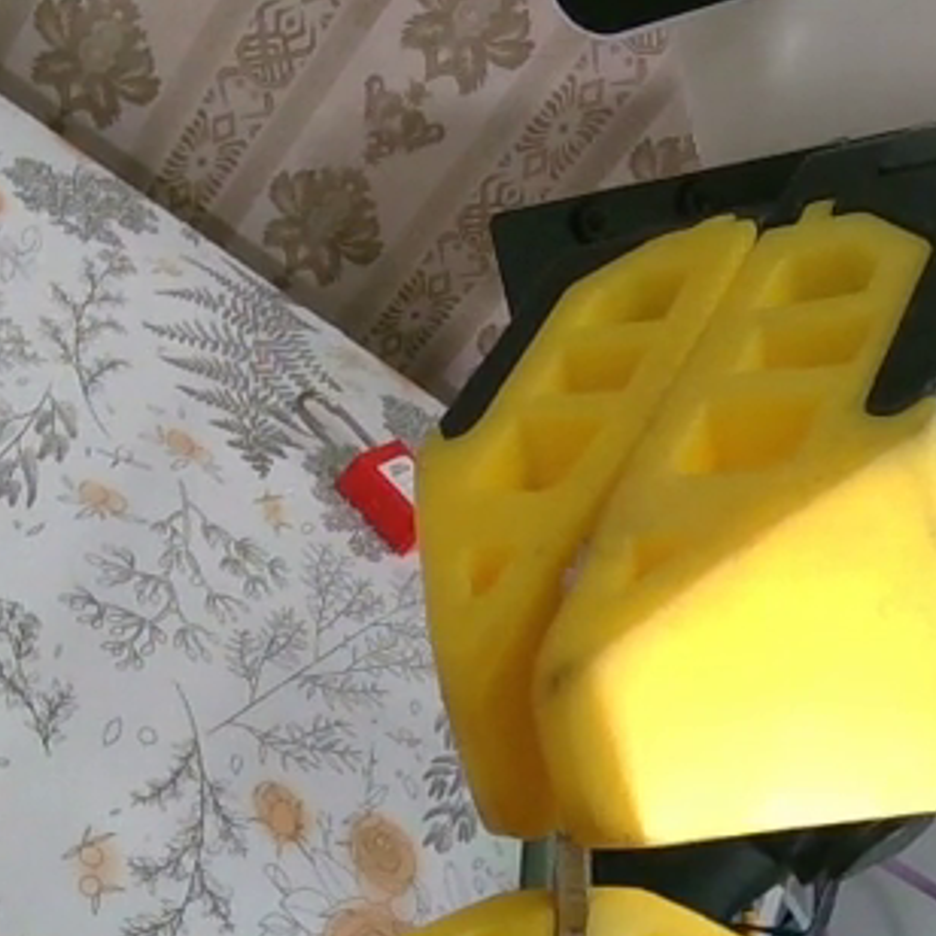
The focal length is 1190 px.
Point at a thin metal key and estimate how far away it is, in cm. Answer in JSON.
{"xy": [563, 919], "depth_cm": 8.5}
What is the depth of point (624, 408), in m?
0.107
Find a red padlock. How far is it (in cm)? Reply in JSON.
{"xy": [381, 493], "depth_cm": 51.7}
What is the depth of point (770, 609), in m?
0.084
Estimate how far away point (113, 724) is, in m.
0.359
